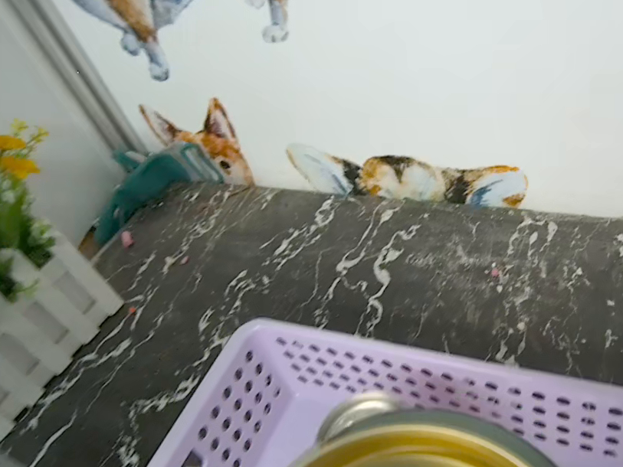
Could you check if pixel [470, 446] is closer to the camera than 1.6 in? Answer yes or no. no
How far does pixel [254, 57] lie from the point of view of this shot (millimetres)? About 621 mm from the camera.
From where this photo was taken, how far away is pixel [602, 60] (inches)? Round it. Estimated at 16 in.
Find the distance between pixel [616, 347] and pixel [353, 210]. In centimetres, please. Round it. The distance is about 33 cm.
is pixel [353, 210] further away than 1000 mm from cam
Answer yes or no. no
